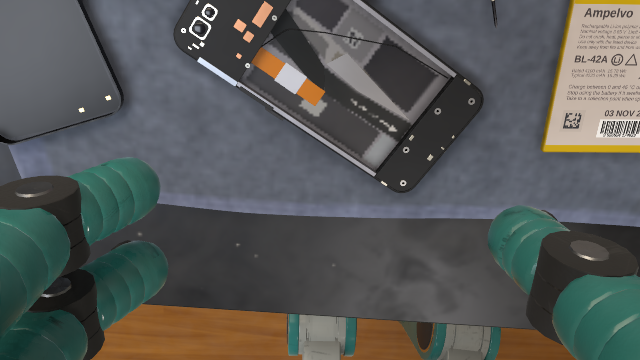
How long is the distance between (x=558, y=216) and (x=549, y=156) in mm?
39

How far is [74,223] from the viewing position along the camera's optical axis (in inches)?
3.91

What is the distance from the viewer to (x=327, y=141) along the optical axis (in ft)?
0.87

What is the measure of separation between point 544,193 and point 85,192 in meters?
0.26

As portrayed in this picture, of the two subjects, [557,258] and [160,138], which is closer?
[557,258]

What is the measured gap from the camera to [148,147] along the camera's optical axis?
10.62 inches

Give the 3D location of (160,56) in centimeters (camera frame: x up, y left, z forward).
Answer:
(6.2, 8.1, 25.1)

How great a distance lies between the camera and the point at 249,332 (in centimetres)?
126.4

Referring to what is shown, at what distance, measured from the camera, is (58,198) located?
3.75 inches

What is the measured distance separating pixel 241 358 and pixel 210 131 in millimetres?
1149

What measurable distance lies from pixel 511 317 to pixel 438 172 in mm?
119

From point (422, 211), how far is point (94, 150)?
0.611 ft

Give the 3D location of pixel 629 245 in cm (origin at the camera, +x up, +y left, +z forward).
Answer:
(-4.0, -19.0, 30.6)

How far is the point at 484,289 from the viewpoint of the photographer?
0.32m

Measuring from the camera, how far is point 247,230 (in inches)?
11.62

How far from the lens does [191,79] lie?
0.26 meters

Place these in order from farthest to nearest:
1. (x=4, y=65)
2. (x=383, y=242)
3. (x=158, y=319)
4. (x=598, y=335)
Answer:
(x=158, y=319) > (x=383, y=242) > (x=4, y=65) > (x=598, y=335)

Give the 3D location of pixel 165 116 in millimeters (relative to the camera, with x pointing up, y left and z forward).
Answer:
(34, 82, 264)

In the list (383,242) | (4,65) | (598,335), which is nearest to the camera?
(598,335)

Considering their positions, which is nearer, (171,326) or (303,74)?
(303,74)

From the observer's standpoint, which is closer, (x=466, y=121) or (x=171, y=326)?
(x=466, y=121)

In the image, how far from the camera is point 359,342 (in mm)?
1285
